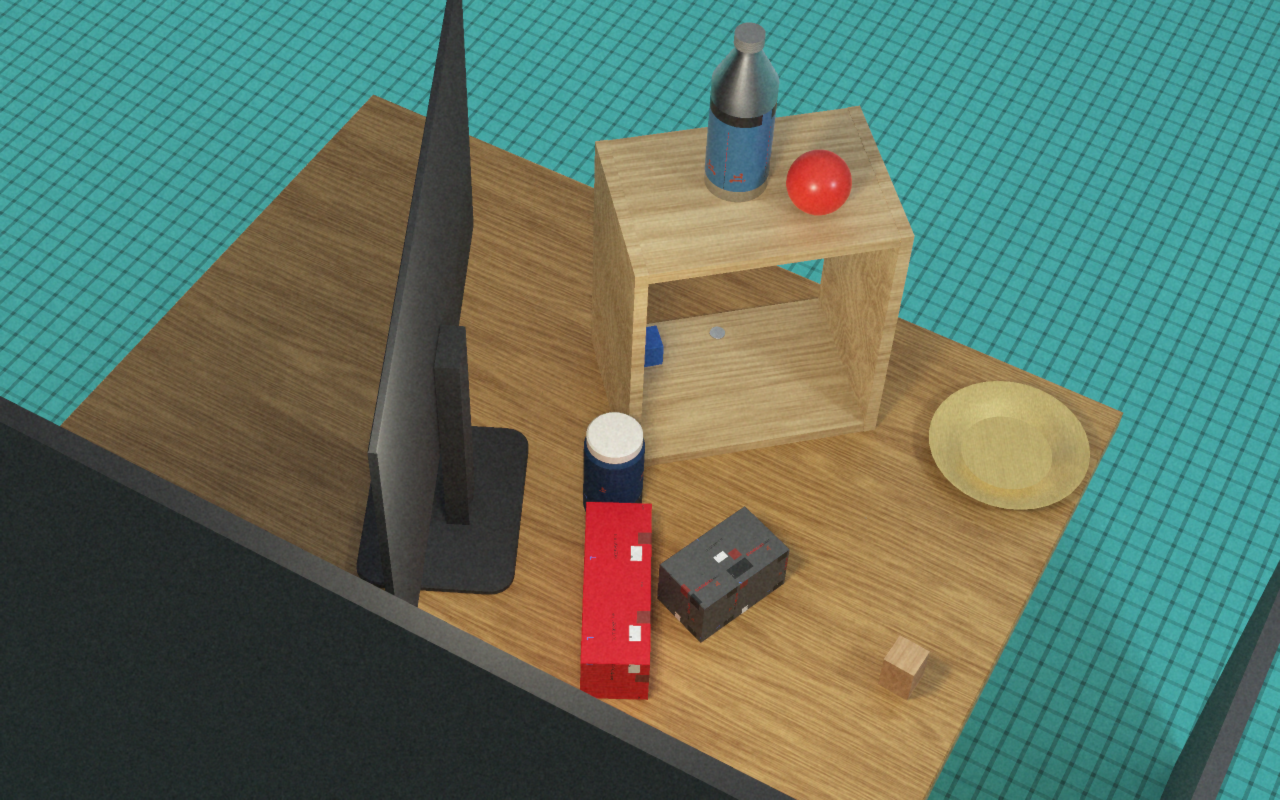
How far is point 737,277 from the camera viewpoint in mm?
2407

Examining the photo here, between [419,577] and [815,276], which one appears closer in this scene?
[419,577]

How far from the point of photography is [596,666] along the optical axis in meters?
1.989

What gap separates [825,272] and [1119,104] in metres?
1.471

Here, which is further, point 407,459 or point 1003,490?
point 1003,490

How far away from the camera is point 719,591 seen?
6.712ft

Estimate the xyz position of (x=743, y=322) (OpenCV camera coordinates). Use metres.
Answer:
(0.123, -0.092, 2.344)

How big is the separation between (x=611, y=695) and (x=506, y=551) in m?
0.209

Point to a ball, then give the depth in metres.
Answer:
(819,182), 1.977 metres

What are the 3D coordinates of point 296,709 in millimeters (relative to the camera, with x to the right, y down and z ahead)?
(-288, 259, 1657)

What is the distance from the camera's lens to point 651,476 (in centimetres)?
221.8

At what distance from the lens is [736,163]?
1992 millimetres

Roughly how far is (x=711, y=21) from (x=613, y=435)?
1.771 m

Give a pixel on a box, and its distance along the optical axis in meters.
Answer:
(722,574), 2.059 meters

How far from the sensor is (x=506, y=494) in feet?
7.165

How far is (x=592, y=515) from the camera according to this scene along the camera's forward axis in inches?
82.50

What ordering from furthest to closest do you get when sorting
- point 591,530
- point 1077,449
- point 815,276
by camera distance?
point 815,276
point 1077,449
point 591,530

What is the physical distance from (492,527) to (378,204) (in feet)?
1.700

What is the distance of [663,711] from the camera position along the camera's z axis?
203.3 cm
